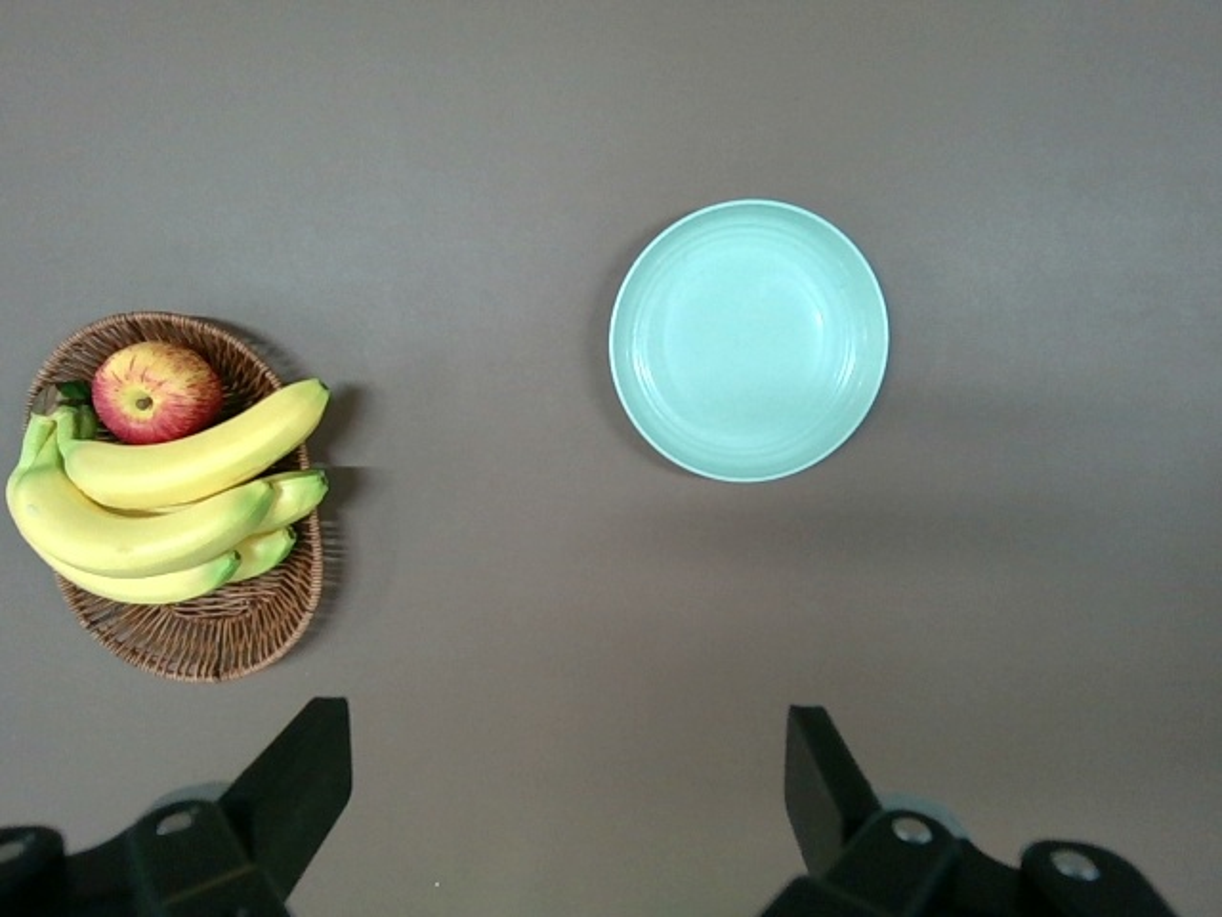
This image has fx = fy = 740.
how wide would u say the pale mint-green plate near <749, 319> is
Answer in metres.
roughly 0.197 metres
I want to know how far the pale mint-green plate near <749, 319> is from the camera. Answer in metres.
Its depth is about 0.543 metres.
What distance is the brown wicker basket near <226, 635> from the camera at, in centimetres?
It's 57.8 centimetres away.
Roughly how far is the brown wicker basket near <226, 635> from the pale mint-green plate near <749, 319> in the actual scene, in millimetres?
472 millimetres or so.
